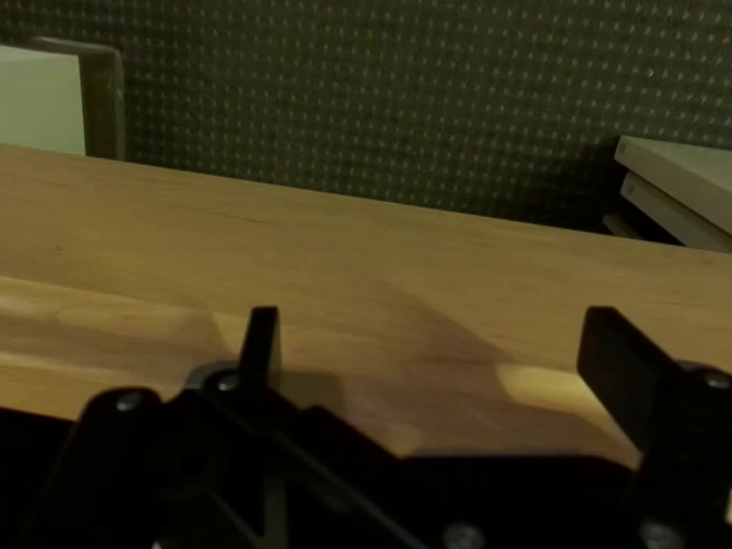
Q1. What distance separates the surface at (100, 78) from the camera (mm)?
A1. 823 mm

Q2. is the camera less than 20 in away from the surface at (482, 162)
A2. no

